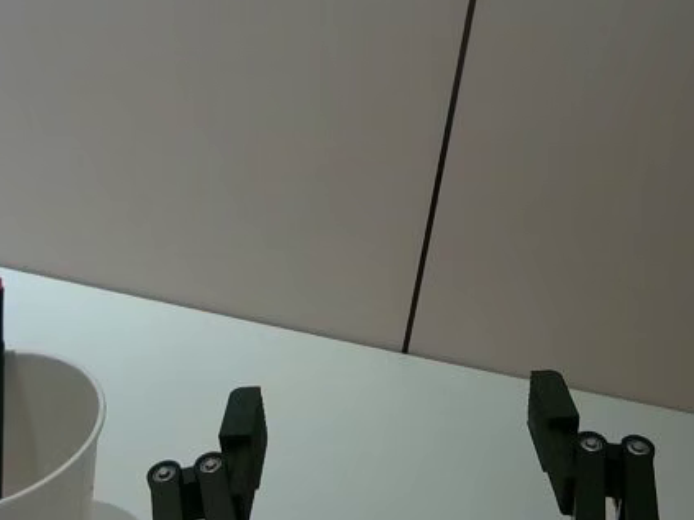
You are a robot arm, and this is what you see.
[request] how far is it the spot at pixel (639, 64) to the spot at pixel (23, 220)
Answer in cm.
[reply] about 47 cm
[request] Depth check: is the spot at pixel (23, 220) in front of the spot at pixel (639, 64) from the camera's point of view?
[reply] no
[request] Estimate the distance between the camera and the spot at pixel (261, 497). Answer in cm.
[reply] about 39 cm
[request] what depth is the spot at pixel (69, 407) at
Answer in cm.
[reply] about 30 cm
[request] When you look at this picture and think about how far things are from the camera, which would you say is nearer, the spot at pixel (7, 373) or the spot at pixel (648, 179)?
[reply] the spot at pixel (7, 373)
[request] depth from camera for the spot at pixel (153, 5)
Answer in cm.
[reply] about 42 cm
[request] Say how far the spot at pixel (69, 407) is from the spot at pixel (648, 179). Answer in cm.
[reply] about 35 cm
